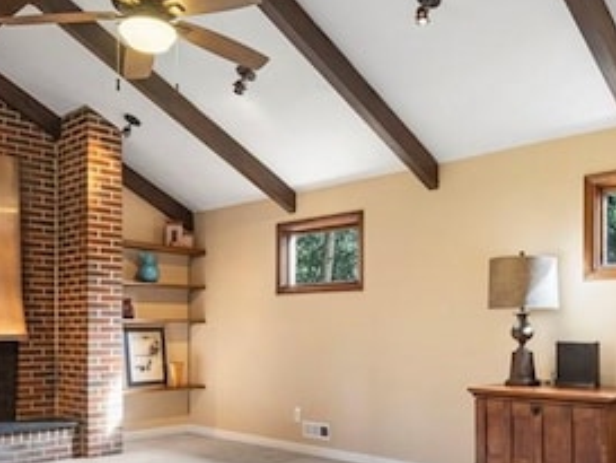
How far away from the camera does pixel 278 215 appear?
683cm

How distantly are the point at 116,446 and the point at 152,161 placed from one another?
2.74 m

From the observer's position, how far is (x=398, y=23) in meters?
4.30

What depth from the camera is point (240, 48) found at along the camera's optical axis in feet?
11.9

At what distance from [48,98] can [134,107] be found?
863mm

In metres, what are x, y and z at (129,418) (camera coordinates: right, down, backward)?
(-1.82, 1.97, -7.38)

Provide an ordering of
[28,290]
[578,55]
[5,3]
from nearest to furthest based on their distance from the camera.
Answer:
1. [578,55]
2. [5,3]
3. [28,290]

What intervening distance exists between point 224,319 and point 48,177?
209cm

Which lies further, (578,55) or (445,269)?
(445,269)

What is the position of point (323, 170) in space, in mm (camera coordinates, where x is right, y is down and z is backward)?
(162, -498, -6175)

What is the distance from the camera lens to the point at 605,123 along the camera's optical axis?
4333 mm

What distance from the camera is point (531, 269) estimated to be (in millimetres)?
4217

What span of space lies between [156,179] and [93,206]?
1.15 m

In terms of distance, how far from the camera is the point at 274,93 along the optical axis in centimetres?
543

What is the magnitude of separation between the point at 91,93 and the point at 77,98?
22cm

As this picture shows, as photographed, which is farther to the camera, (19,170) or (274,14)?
(19,170)

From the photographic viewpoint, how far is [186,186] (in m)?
7.47

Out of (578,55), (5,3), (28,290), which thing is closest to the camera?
(578,55)

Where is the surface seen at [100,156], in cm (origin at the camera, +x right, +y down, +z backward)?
(-179, -61, -667)

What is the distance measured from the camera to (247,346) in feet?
23.2

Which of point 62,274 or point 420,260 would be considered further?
point 62,274

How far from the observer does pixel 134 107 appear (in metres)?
6.43

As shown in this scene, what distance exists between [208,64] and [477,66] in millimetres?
2017
